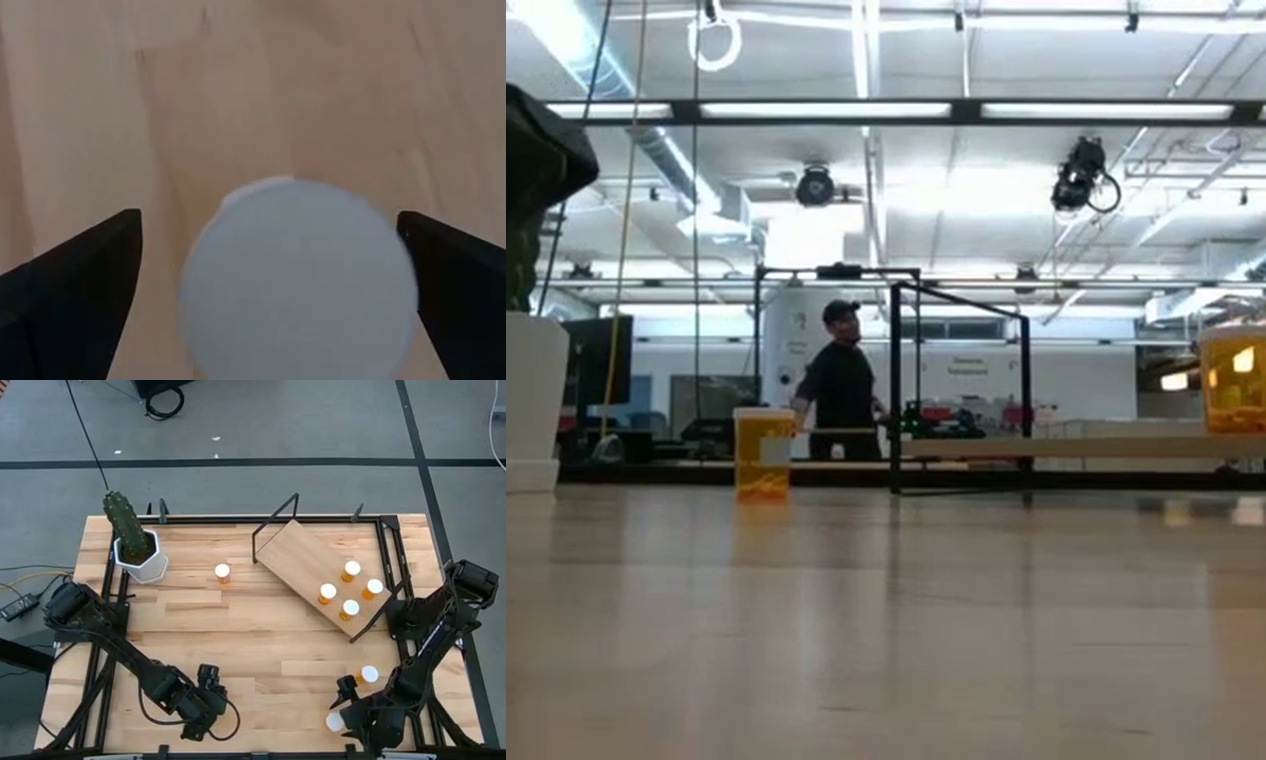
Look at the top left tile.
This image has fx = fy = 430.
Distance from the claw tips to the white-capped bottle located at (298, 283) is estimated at 3 cm.
